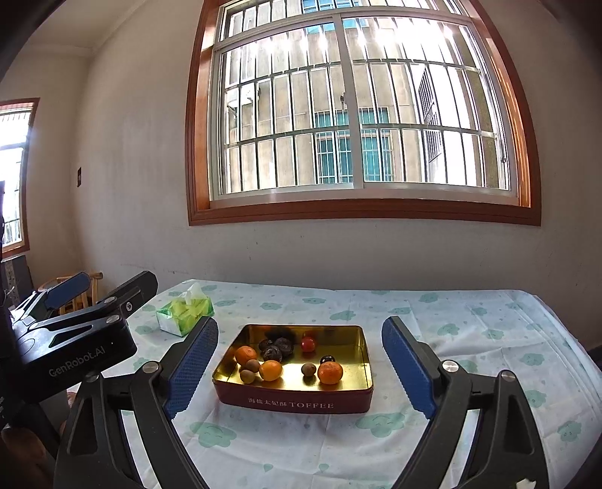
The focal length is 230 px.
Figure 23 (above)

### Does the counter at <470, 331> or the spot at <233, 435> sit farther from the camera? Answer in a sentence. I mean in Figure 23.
I think the counter at <470, 331>.

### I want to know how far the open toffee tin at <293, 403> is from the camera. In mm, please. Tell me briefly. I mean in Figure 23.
Close to 276mm.

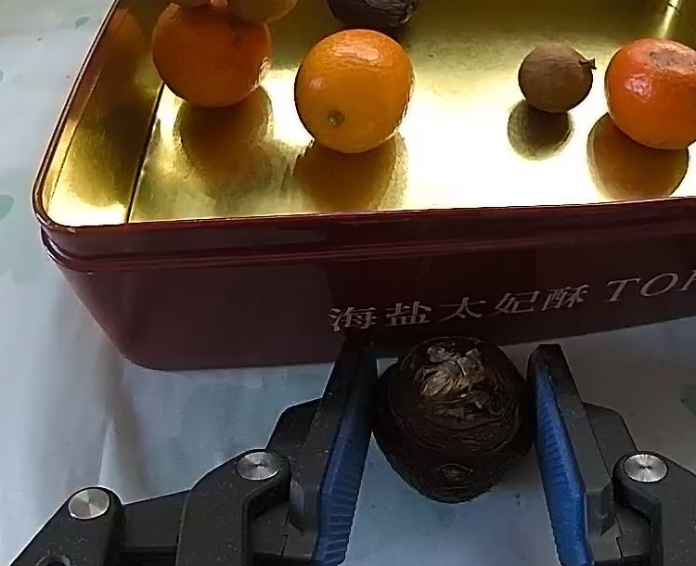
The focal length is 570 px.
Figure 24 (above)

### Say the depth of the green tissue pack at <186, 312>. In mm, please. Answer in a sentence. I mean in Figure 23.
It's 510mm away.

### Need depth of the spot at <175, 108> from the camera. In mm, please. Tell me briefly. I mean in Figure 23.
908mm, roughly.

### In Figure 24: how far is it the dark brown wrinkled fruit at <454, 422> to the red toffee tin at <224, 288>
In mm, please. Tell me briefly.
Looks like 50mm.

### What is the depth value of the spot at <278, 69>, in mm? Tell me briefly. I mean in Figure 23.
Approximately 917mm.

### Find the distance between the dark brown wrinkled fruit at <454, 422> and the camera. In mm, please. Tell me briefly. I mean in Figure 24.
Around 107mm.

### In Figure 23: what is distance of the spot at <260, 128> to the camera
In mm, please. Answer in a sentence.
Its depth is about 1042mm.

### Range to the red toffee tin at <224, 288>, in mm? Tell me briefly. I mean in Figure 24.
Roughly 105mm.

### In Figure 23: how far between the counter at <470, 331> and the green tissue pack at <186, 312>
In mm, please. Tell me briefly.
roughly 681mm

